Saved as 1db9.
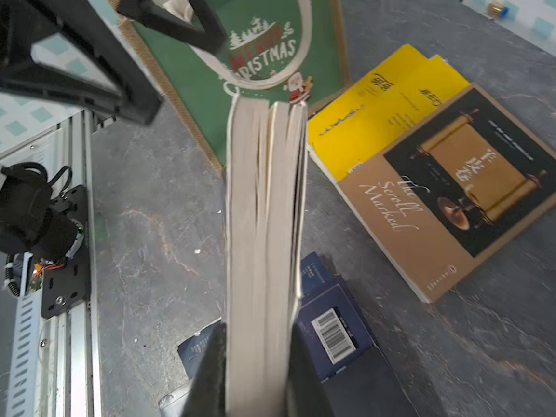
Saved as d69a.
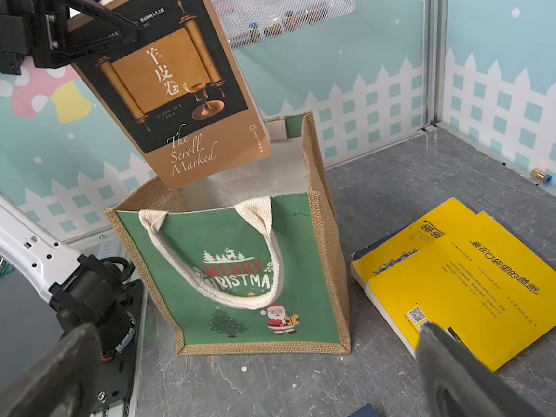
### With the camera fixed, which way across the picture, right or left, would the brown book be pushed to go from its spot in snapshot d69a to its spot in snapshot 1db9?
Right.

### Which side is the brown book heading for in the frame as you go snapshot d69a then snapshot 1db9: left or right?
Right.

